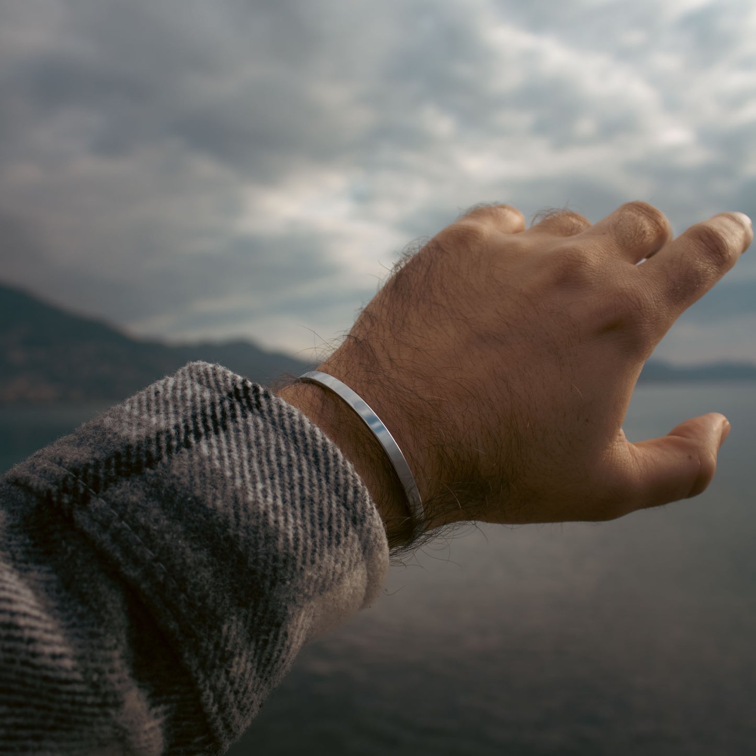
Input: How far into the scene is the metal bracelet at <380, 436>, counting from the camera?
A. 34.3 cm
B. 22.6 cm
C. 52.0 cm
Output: B
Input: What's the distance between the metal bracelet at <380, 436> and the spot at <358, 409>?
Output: 1.2 cm.
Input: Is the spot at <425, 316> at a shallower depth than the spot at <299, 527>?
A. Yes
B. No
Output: B
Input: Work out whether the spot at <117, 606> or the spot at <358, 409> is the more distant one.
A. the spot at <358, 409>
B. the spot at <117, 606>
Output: A
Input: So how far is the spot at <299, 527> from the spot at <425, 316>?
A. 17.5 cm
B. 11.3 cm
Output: B
